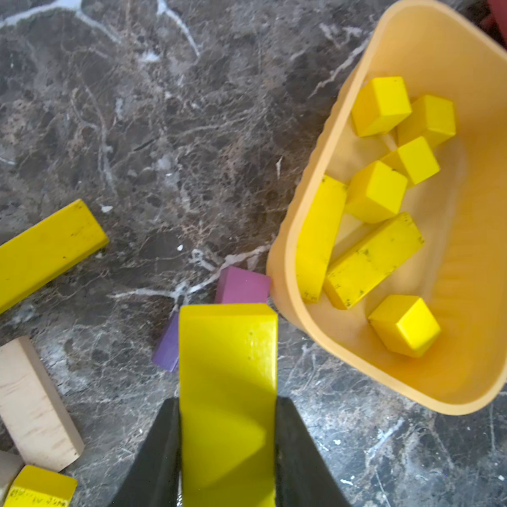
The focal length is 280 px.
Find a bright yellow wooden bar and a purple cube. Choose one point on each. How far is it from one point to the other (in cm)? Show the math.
Bright yellow wooden bar: at (228, 335), depth ≈ 8.4 cm
Purple cube: at (242, 286), depth ≈ 18.2 cm
Gap in the image plane ≈ 1.0 cm
Depth gap = 18.2 − 8.4 = 9.8 cm
Straight-line distance = √(gap in the image plane² + depth gap²) = √(1.0² + 9.8²) = 9.9 cm
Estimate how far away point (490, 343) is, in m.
0.187
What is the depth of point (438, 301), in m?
0.232
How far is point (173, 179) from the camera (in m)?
0.212
